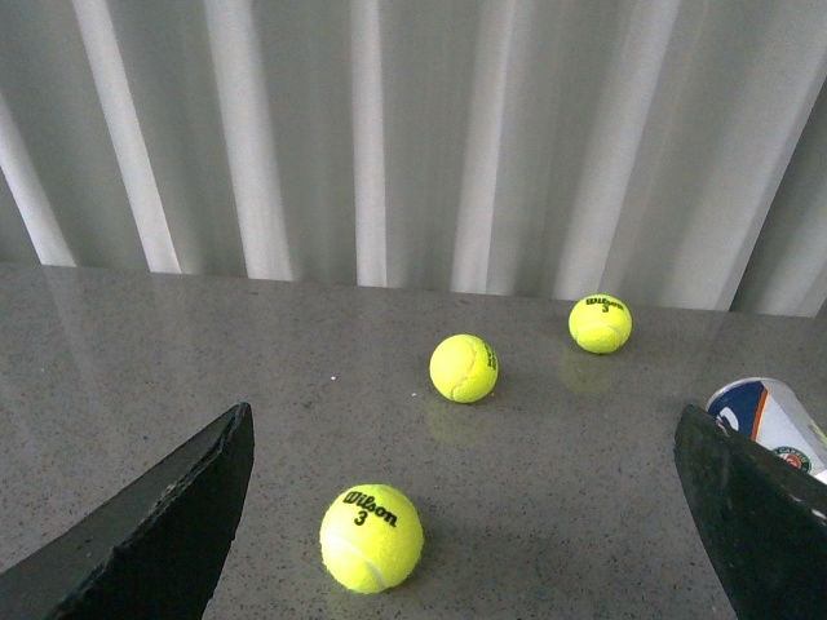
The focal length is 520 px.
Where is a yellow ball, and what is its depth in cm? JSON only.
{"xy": [598, 319], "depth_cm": 57.8}
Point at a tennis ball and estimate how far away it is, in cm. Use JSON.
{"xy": [371, 536], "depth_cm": 32.0}
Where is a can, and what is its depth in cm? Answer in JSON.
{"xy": [759, 407], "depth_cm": 36.7}
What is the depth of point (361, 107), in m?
0.590
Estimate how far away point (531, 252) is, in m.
0.699
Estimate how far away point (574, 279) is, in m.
0.703
